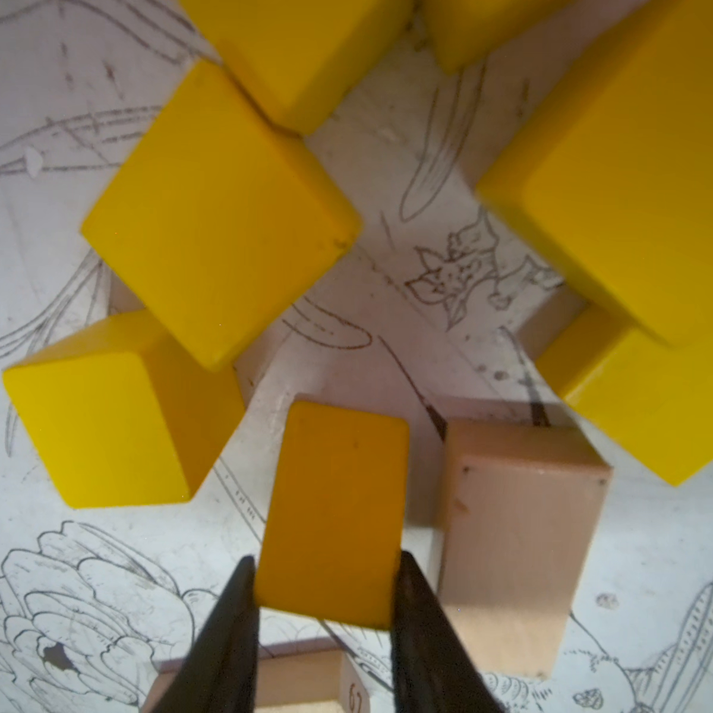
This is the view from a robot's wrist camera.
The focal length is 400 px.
<question>Relative move from jaws to the yellow block at (220,224) (centimetres)? Reply in plain English.</question>
<answer>1.5 cm to the left, 7.7 cm up and 0.5 cm back to reach the yellow block at (220,224).</answer>
